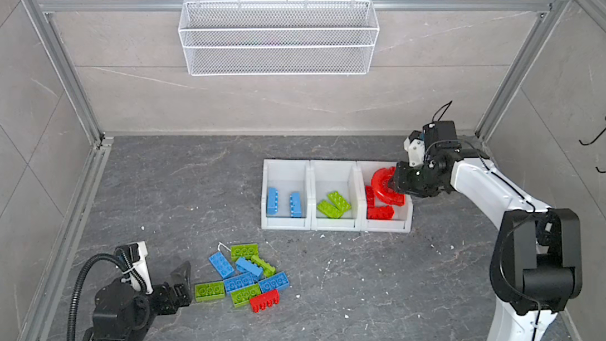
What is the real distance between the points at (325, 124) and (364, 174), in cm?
26.8
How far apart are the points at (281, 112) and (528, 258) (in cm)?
79.7
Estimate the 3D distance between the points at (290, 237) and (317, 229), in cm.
6.9
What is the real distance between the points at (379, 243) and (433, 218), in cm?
17.1
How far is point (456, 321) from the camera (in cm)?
87.7
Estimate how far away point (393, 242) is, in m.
1.00
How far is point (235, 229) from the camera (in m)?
1.02
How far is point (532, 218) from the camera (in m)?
0.54
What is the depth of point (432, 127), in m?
0.81
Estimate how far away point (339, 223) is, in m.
0.99
